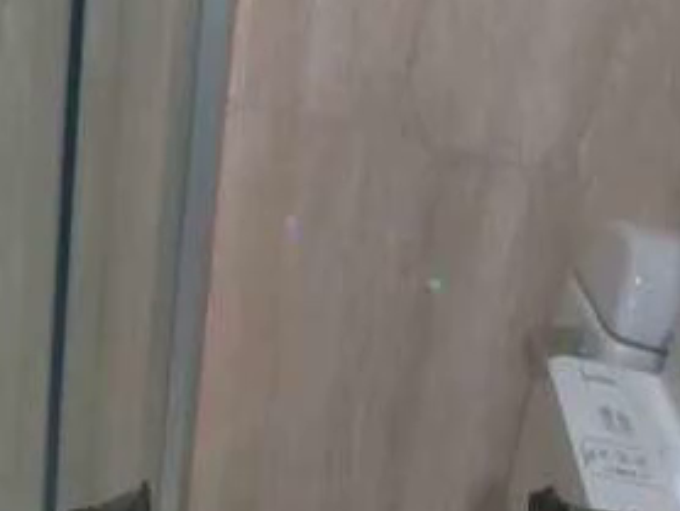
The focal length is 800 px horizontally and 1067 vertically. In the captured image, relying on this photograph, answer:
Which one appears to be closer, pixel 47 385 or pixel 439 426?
pixel 47 385

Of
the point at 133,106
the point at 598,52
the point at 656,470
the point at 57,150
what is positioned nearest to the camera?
the point at 57,150

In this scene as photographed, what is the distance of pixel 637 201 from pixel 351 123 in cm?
30.5

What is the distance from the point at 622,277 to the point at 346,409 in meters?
0.310

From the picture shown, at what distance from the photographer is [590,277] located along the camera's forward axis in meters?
0.748

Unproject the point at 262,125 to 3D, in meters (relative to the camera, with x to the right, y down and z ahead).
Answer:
(-0.081, -0.100, 0.817)

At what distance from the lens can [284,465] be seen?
2.836 ft

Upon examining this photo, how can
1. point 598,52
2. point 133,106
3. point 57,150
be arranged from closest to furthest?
point 57,150, point 133,106, point 598,52

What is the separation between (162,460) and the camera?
2.650ft

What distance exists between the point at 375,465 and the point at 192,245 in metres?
0.271

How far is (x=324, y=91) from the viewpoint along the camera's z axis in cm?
81.1

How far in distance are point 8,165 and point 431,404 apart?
1.771ft

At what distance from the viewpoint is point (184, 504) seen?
0.839 meters

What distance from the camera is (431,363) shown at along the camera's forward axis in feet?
2.793

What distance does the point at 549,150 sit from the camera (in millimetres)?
823

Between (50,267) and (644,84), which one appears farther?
(644,84)

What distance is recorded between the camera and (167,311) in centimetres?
78.3

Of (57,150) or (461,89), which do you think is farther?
(461,89)

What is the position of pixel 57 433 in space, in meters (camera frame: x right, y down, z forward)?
(-0.168, 0.079, 0.462)

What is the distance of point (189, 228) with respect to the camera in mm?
778

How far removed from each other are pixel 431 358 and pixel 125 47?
39.5 cm

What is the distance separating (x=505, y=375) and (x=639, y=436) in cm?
28.9

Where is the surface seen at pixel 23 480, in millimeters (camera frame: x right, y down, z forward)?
(-184, 98, 450)
